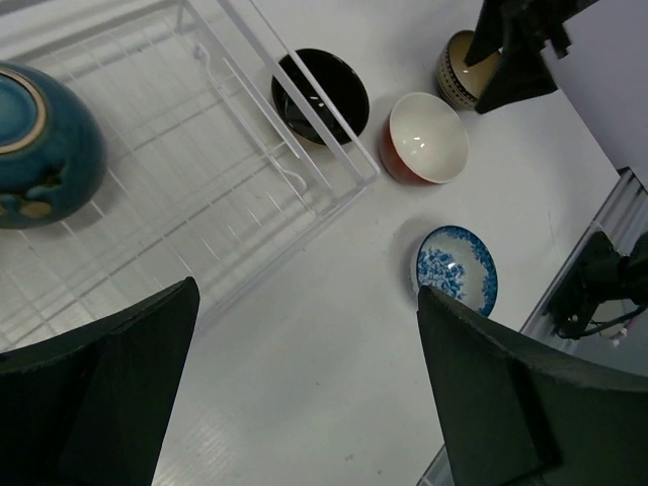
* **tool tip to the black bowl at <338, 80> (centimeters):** 36.8
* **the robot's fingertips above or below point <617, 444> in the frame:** above
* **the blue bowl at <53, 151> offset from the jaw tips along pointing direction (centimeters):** 13.4
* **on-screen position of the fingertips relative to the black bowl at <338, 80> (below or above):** below
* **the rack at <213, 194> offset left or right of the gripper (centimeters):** left: 11.1
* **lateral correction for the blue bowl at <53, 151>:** left
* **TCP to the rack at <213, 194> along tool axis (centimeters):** 21.9
